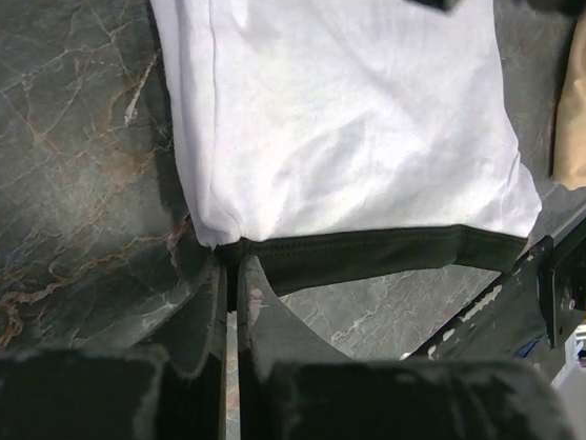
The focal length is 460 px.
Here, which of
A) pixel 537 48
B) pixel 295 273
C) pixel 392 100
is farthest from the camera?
pixel 537 48

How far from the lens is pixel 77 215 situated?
0.387ft

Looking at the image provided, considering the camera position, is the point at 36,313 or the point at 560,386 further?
the point at 560,386

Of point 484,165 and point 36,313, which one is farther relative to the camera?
point 484,165

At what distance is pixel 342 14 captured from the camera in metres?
0.167

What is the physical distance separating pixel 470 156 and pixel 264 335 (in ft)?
0.582

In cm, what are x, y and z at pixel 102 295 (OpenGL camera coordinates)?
(-5.5, -2.2, -12.6)

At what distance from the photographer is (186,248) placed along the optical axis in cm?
14.3

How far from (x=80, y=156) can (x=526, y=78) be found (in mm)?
271

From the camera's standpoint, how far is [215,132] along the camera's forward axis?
5.37 inches

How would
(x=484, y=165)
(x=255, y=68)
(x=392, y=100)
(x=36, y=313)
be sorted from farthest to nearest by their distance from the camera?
(x=484, y=165) > (x=392, y=100) > (x=255, y=68) > (x=36, y=313)

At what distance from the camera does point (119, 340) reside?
131 mm

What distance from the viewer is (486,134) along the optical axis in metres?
0.236

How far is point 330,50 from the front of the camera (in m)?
0.164

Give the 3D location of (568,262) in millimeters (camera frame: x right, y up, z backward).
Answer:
(196, -30, -350)

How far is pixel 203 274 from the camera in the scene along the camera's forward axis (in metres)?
0.124

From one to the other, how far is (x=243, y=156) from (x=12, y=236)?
0.071 meters

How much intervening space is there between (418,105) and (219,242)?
0.113 m

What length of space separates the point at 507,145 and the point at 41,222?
0.736 ft

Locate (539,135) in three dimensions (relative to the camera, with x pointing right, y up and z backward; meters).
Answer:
(0.157, 0.055, -0.311)

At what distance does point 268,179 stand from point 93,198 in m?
0.058

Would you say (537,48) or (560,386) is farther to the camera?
(560,386)

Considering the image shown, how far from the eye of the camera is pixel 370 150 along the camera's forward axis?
0.603 feet
